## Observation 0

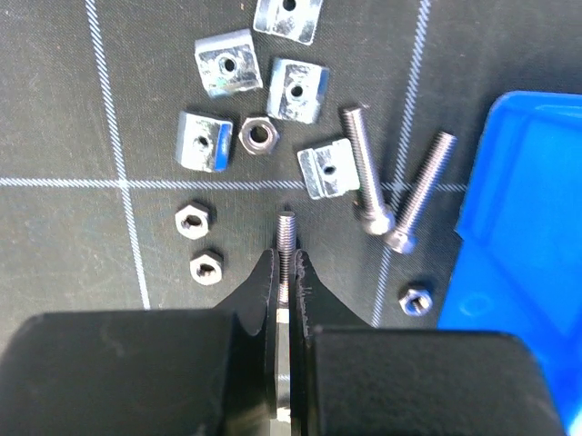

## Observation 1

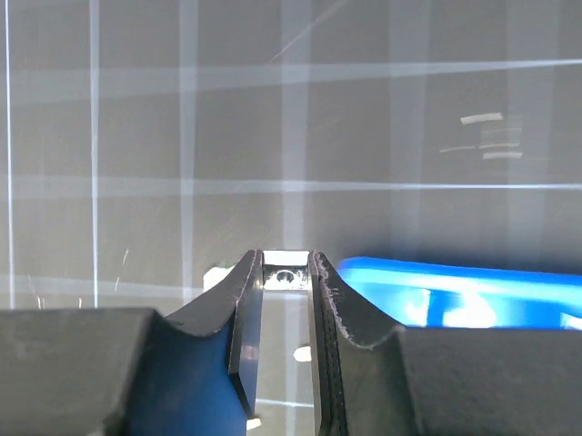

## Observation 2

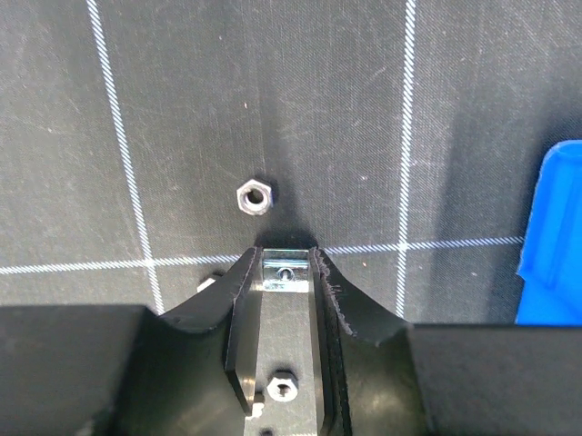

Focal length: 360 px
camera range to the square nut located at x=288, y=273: 14.8 centimeters
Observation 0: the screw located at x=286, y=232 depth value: 14.4 centimeters
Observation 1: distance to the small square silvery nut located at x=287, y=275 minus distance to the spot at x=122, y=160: -21.9 centimeters
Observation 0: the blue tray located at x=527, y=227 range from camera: 10.7 centimeters
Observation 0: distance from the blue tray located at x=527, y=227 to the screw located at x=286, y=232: 8.3 centimeters
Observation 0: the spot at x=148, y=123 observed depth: 13.0 centimeters
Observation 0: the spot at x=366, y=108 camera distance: 12.8 centimeters
